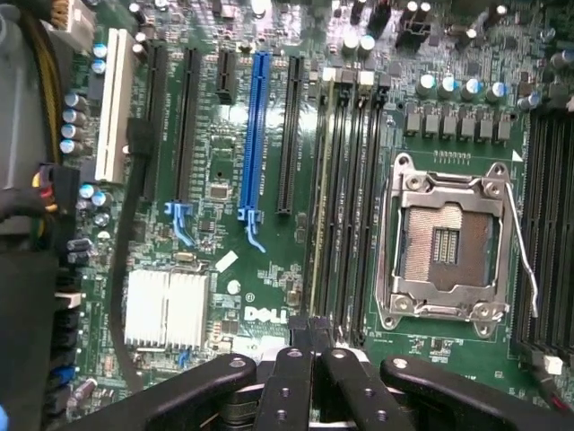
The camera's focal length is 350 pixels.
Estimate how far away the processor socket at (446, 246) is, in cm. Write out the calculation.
Actual size ≈ 8.3 cm
Endpoints: (441, 317), (452, 174)
Size in pixels = √((452 - 441)² + (317 - 174)²) = 143 px
Depth = focal length × actual size / size in pixels = 350 × 8.3 / 143 = 20.3 cm
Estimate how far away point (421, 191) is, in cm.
20.6
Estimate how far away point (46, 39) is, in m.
0.189
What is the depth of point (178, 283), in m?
0.205
